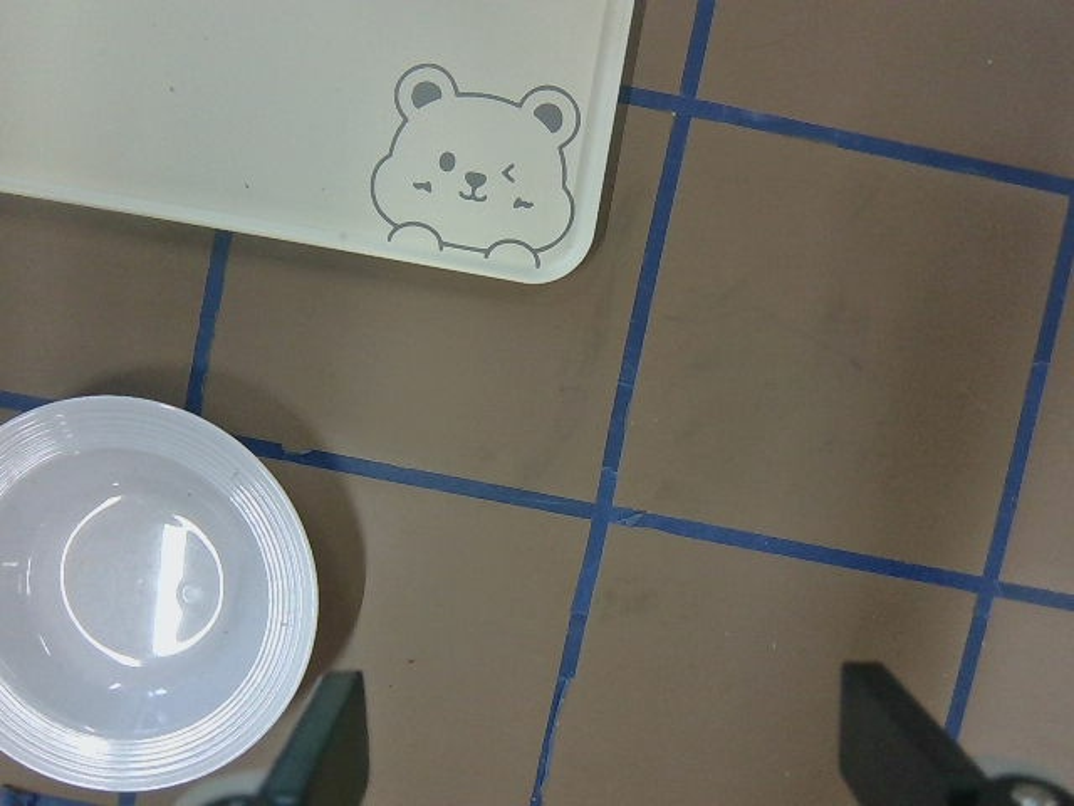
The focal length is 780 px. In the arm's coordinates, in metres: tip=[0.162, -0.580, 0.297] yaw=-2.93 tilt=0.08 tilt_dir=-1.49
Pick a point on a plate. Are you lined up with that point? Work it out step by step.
Plate: at (158, 578)
Where the gripper would land: (558, 494)
Gap right in the image ≈ -0.233 m
Gap up in the image ≈ -0.045 m
Image right, in the arm's axes = (cos(yaw), sin(yaw)) = (cos(-2.93), sin(-2.93)) = (-0.978, -0.210)
Image up, in the arm's axes = (-sin(yaw), cos(yaw)) = (0.210, -0.978)
Move = gap right × image right + gap up × image up = -0.233 × (-0.978, -0.210) + (-0.045) × (0.210, -0.978) = (0.218, 0.093) m
New position = tip + move = (0.162, -0.580) + (0.218, 0.093) = (0.380, -0.487) m
Distance to move = √(0.218² + 0.093²) = 0.237 m
Lined up (within 0.02 m)? 0.237 ≥ 0.02, so no
